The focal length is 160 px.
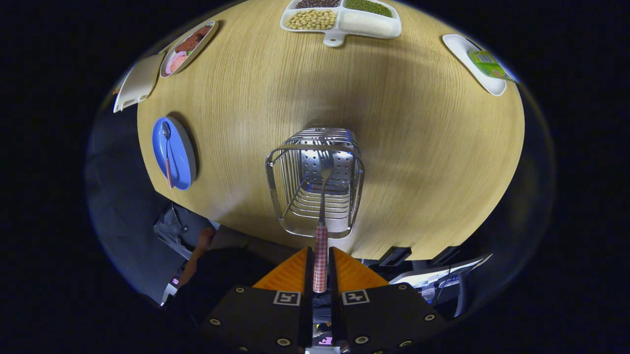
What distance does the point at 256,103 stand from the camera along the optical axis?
18.4cm

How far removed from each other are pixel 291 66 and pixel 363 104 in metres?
0.107

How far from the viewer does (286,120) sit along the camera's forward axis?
0.192 metres

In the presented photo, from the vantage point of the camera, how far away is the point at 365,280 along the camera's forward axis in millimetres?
80

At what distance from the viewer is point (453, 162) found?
171mm

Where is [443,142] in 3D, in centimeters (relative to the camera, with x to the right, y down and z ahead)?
(16.5, -6.3, 16.1)

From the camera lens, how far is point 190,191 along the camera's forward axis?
35.2 cm

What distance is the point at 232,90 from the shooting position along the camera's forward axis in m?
0.174

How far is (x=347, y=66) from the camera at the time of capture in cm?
13.6

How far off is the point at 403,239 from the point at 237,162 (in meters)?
0.357

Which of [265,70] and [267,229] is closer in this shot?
[265,70]

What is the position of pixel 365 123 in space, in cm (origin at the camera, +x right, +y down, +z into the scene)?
(5.5, -8.3, 17.5)

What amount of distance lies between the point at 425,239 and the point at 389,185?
190 mm

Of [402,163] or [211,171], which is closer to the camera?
[402,163]

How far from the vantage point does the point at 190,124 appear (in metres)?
0.222

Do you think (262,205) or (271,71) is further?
(262,205)

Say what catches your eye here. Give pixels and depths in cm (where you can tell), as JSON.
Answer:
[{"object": "wire cutlery holder", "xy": [315, 182]}, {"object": "fork", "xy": [321, 231]}, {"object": "blue plate", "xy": [181, 162], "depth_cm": 27.8}]

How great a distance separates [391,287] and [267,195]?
0.839 feet
